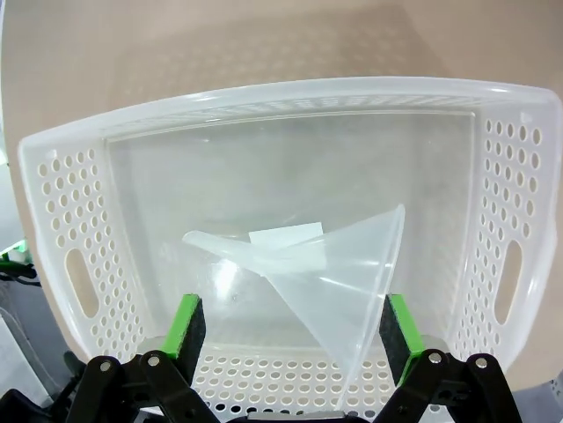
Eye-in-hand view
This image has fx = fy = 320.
Input: The point at (433,197) or the point at (176,231): which one is nearer the camera? Use a full sentence.
Output: Of the point at (176,231) and the point at (433,197), the one nearer the lens is the point at (433,197).
Input: What's the depth of the point at (537,345) in this frame? Use a full sentence.
Output: The camera sees the point at (537,345) at a depth of 22.1 centimetres.
Input: Next: the point at (96,85) or the point at (367,365), which is closer to the camera? Use a full sentence.
Output: Out of the point at (96,85) and the point at (367,365), closest to the camera is the point at (96,85).
Input: Looking at this photo, what's the depth of the point at (469,298)? Use a full sentence.
Output: The distance between the lens and the point at (469,298) is 20.4 centimetres.
Input: For this image, determine the depth of the point at (271,77). Use a full sentence.
Output: Looking through the camera, the point at (271,77) is about 18.2 centimetres away.
Input: Can you estimate how far the point at (271,77) is from the point at (367,365)? Use a full sentence.
Output: The segment joining the point at (367,365) and the point at (271,77) has a length of 22.3 centimetres.
